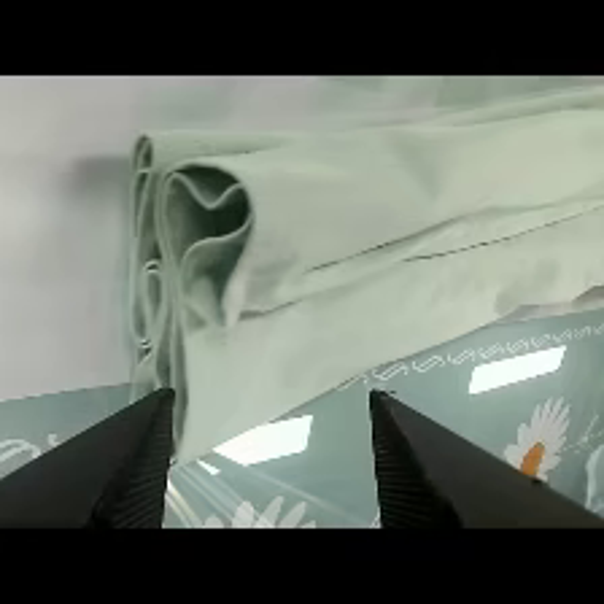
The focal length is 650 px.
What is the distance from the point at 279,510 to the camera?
0.314 meters

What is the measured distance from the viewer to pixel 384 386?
13.28 inches

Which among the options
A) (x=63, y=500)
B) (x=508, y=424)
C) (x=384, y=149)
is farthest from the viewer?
(x=508, y=424)

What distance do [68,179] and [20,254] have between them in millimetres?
27

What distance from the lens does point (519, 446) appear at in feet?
1.570

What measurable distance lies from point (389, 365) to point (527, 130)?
14.1 centimetres

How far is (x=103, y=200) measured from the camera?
0.679 feet

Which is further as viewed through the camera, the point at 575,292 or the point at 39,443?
the point at 575,292

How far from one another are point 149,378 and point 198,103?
0.099 metres

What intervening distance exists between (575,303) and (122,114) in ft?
1.230

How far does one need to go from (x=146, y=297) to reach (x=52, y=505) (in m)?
0.159

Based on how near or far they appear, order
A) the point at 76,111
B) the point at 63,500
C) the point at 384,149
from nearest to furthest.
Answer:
the point at 63,500
the point at 76,111
the point at 384,149

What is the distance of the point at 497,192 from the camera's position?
1.094 ft

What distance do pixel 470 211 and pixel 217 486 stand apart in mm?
182

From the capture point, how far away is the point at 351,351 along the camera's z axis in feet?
1.009

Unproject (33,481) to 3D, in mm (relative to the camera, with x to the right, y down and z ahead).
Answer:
(-30, 20, 78)

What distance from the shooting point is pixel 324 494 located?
33.3 centimetres

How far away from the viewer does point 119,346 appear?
0.228 metres

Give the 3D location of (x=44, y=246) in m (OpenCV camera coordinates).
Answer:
(-0.073, -0.020, 0.198)

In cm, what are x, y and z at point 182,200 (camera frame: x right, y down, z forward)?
(-3.3, -3.8, 21.8)

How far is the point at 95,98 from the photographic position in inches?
7.64

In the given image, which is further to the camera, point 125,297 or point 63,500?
point 125,297
